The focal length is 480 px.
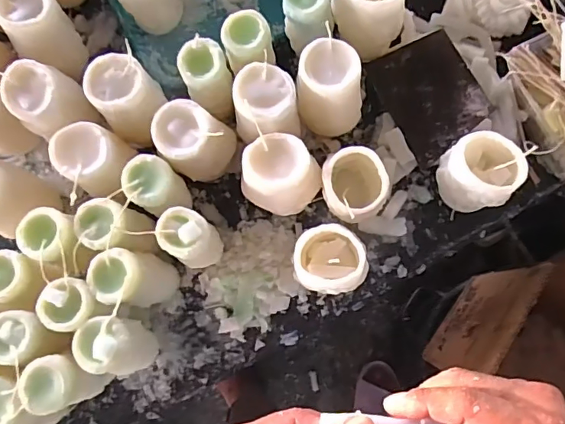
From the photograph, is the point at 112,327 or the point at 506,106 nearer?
the point at 112,327

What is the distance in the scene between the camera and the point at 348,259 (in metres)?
0.489

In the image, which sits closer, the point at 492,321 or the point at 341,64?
the point at 341,64

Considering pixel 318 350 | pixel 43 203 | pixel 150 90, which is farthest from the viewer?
pixel 318 350

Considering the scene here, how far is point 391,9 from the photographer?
51.8cm

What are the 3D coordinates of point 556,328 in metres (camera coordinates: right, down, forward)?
(0.460, 0.196, 0.800)

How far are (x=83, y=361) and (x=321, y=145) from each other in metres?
0.344

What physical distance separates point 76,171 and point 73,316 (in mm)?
143

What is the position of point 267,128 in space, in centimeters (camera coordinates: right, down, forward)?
(-1.5, -8.4, 48.7)

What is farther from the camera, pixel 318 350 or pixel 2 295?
pixel 318 350

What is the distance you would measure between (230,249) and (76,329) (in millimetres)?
180

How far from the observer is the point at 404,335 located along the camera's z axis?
115.5 cm

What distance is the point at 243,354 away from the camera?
544mm

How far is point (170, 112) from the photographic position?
1.616ft

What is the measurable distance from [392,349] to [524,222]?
435 millimetres

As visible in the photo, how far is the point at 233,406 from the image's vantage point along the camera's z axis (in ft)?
3.617

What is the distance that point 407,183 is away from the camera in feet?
1.870

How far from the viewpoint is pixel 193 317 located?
1.823 ft

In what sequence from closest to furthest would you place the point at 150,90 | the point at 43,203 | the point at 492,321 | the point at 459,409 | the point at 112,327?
the point at 459,409 → the point at 112,327 → the point at 150,90 → the point at 43,203 → the point at 492,321

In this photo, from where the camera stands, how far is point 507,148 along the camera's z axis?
1.559 feet

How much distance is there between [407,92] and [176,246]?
30.9 centimetres

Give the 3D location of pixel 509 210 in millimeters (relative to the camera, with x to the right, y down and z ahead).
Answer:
(262, -1, 551)

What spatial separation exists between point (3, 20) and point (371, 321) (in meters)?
0.955
